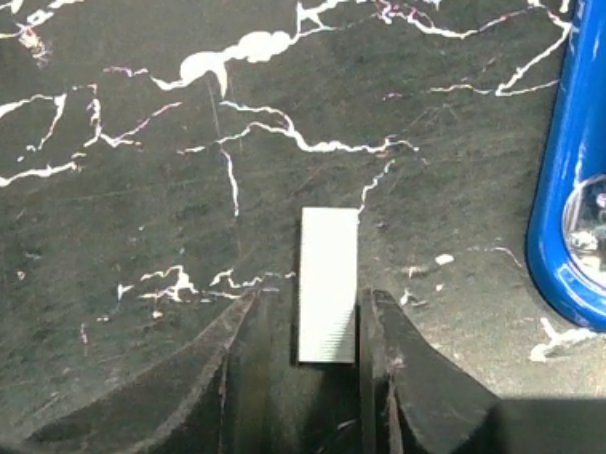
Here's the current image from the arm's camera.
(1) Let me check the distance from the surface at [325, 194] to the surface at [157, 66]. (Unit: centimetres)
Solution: 5.4 centimetres.
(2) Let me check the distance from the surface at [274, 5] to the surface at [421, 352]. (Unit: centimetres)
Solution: 11.1 centimetres.
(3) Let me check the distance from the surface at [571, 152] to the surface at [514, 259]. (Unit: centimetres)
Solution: 2.9 centimetres.
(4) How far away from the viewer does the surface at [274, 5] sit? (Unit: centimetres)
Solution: 18.1 centimetres.
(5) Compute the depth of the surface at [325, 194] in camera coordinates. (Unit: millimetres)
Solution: 164 millimetres.
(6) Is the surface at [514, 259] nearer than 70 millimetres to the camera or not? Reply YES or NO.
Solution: NO.
